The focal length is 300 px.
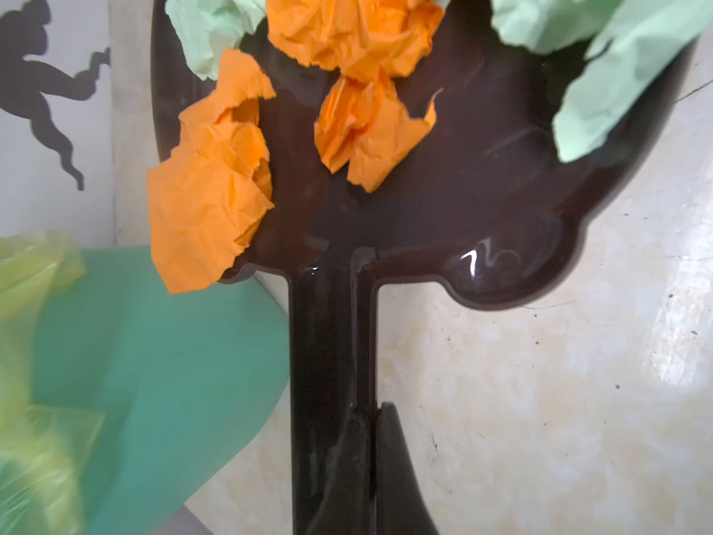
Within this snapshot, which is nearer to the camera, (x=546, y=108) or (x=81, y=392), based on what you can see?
(x=546, y=108)

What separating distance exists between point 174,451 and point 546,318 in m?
0.256

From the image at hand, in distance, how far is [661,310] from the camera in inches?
6.46

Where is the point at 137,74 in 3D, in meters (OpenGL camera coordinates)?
(-0.282, 0.233, -0.390)

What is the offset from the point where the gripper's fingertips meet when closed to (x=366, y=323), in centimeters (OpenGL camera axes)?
(0.0, 3.2, 0.8)

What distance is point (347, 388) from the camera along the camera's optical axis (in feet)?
0.303

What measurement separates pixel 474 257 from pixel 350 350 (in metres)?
0.044

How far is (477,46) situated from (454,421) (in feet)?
0.782

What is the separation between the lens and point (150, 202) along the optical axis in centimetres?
11.0

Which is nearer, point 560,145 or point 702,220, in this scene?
point 560,145

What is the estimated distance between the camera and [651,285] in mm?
165

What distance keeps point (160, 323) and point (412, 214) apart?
0.650ft

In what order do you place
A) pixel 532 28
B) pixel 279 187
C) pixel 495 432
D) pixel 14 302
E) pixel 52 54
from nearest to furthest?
pixel 532 28
pixel 279 187
pixel 14 302
pixel 495 432
pixel 52 54

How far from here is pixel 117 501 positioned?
0.178 m

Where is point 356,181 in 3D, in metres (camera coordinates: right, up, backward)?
(0.000, 0.023, -0.083)

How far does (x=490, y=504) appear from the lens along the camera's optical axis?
0.764ft

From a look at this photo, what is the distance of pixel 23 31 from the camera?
1.262 feet

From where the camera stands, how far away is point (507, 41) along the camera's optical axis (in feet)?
0.221

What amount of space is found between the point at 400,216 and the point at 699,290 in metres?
0.190

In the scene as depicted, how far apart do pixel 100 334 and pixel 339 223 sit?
168 millimetres

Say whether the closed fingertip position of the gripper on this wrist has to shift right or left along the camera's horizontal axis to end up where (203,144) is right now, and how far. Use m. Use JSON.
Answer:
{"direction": "left", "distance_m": 0.054}

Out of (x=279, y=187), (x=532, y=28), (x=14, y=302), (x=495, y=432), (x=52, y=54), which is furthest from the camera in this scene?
(x=52, y=54)

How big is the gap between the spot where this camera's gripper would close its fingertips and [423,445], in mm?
192

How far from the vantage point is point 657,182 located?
0.157 meters

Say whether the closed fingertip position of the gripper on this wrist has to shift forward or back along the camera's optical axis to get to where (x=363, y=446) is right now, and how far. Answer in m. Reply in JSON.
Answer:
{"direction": "back", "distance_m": 0.020}

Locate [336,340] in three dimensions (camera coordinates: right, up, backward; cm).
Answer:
(-0.6, -2.1, -9.2)
